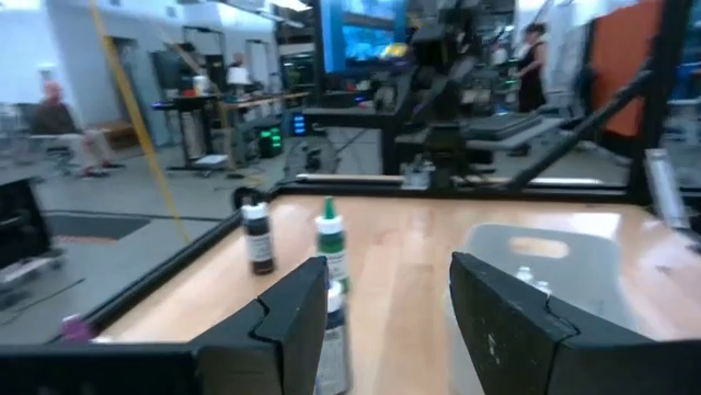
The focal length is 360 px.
how far from the green bottle @ (330, 223) are the gripper tips right now
Give it in inches.
Answer:
11.8
